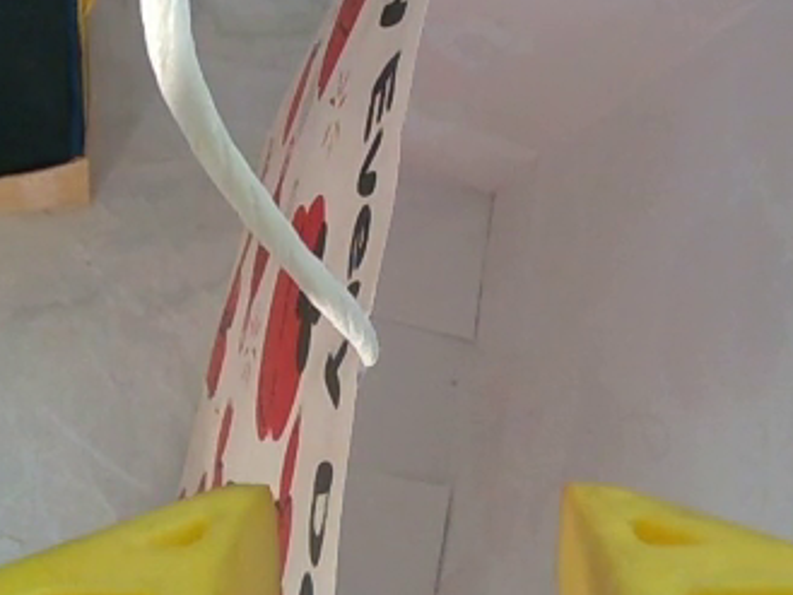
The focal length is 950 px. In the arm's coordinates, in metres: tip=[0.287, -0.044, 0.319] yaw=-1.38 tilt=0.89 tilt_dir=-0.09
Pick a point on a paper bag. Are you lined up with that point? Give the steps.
Paper bag: at (714, 198)
Where the gripper would land if lowered straight down: (298, 543)
Offset right in the image: about 0.129 m
Offset up in the image: about 0.091 m
Image right, in the arm's axes = (cos(yaw), sin(yaw)) = (cos(-1.38), sin(-1.38)) = (0.190, -0.982)
Image up, in the arm's axes = (-sin(yaw), cos(yaw)) = (0.982, 0.190)
Move = offset right * image right + offset up * image up = 0.129 * (0.190, -0.982) + 0.091 * (0.982, 0.190) = (0.114, -0.109) m
Goal = tip + move = (0.287, -0.044) + (0.114, -0.109) = (0.401, -0.153) m
Distance to move = sqrt(0.114^2 + (-0.109)^2) = 0.158 m
Lined up (within 0.02 m)? 0.158 >= 0.02, so no
